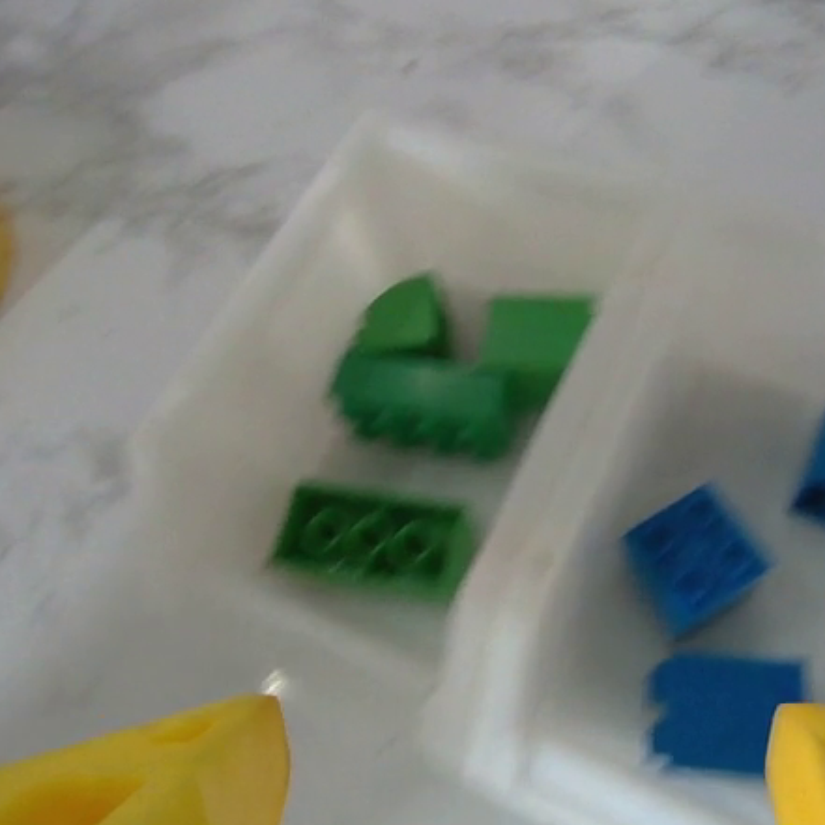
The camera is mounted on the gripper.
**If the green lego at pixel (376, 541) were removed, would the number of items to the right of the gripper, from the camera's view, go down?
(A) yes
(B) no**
(B) no

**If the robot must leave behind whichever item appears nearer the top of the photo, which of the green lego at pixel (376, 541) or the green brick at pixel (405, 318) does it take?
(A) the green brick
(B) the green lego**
(B) the green lego

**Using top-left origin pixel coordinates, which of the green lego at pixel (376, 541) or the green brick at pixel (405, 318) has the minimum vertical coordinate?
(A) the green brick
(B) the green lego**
(A) the green brick

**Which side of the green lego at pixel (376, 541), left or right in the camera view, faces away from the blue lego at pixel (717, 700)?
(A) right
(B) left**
(B) left

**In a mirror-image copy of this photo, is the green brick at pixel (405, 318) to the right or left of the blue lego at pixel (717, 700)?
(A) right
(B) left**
(A) right

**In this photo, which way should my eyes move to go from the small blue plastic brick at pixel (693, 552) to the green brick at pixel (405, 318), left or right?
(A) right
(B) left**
(B) left

